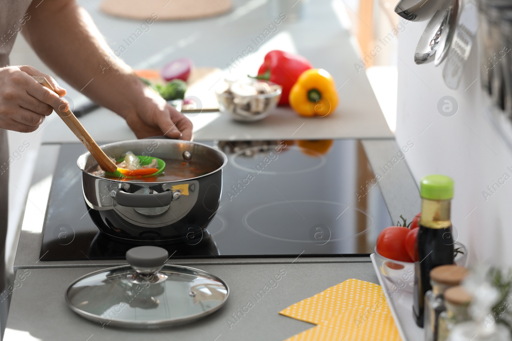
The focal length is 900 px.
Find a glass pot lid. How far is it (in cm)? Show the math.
Position in the image: (147, 292)
Edge pixels: (65, 295), (228, 289)
Span in pixels = √((228 - 65)² + (295 - 289)²) = 163 px
Physical span ≈ 21.3 cm
Distance = focal length × physical span / span in pixels = 900 × 21.3 / 163 = 117.6 cm
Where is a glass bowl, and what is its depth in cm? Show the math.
Position in the image: (407, 269)
Edge pixels: (382, 275), (466, 255)
Span in pixels = √((466 - 382)² + (275 - 255)²) = 86 px
Physical span ≈ 11.7 cm
Distance = focal length × physical span / span in pixels = 900 × 11.7 / 86 = 122.4 cm
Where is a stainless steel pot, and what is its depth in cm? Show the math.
Position in the image: (156, 197)
Edge pixels: (86, 202), (221, 186)
Span in pixels = √((221 - 86)² + (202 - 186)²) = 136 px
Physical span ≈ 20.2 cm
Distance = focal length × physical span / span in pixels = 900 × 20.2 / 136 = 133.7 cm
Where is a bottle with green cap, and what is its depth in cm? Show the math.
Position in the image: (432, 236)
Edge pixels: (419, 325), (441, 175)
Span in pixels = √((441 - 419)² + (325 - 175)²) = 152 px
Physical span ≈ 18.4 cm
Distance = focal length × physical span / span in pixels = 900 × 18.4 / 152 = 108.9 cm
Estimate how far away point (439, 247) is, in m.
1.091
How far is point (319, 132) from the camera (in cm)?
195.9
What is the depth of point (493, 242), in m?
1.175
